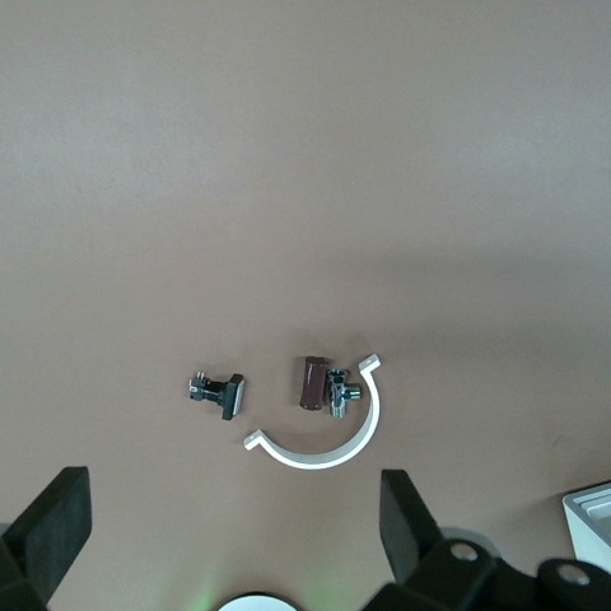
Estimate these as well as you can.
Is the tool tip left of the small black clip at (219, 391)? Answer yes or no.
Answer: no
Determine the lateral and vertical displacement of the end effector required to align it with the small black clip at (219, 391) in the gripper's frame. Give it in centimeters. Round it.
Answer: left by 5, then down by 7
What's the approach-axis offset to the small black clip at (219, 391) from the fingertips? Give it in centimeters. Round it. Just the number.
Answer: 44
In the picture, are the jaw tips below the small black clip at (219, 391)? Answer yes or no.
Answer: yes
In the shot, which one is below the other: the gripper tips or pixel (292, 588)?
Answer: pixel (292, 588)
